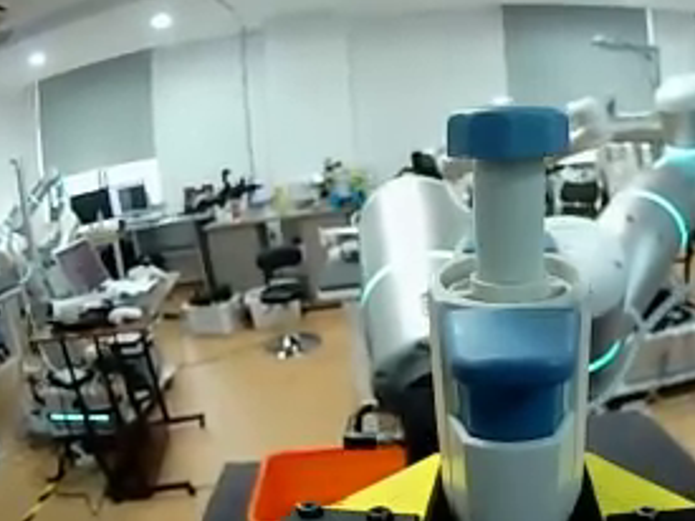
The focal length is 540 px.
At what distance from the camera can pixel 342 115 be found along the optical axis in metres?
5.163

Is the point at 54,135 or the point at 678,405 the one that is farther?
the point at 54,135

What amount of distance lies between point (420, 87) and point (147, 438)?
4101 mm

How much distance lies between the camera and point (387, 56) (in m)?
5.116

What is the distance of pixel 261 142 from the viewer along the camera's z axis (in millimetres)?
5437

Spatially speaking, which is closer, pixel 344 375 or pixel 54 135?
pixel 344 375

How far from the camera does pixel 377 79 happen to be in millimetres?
5165

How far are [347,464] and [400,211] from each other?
0.397 metres

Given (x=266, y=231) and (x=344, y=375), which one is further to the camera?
(x=266, y=231)

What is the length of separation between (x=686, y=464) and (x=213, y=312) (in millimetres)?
3518

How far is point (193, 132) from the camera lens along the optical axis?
542.9cm

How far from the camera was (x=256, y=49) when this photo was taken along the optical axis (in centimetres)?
525.5

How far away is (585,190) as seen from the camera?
3743 millimetres

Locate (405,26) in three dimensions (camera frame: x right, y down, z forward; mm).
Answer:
(480, -2350, 5056)

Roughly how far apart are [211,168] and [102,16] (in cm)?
207.4

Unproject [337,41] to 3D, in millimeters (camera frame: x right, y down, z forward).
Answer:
(-194, -2135, 5032)

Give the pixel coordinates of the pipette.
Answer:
(509, 388)

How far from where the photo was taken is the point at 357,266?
2.049 meters
